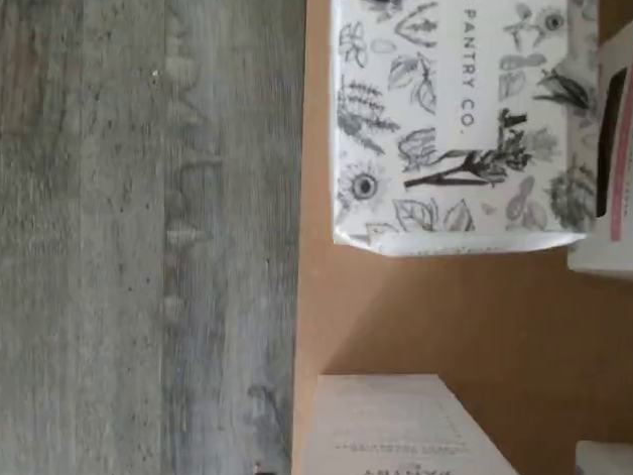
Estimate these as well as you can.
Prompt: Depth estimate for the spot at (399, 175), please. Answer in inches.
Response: 5.8 inches

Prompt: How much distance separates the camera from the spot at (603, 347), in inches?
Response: 12.7 inches

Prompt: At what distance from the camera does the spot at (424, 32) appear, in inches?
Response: 5.8 inches

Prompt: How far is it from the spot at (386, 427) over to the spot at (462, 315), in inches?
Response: 4.8 inches

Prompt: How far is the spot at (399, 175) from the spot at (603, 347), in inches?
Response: 9.1 inches

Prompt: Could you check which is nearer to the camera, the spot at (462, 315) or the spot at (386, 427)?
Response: the spot at (386, 427)

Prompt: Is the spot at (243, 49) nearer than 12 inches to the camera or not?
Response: no

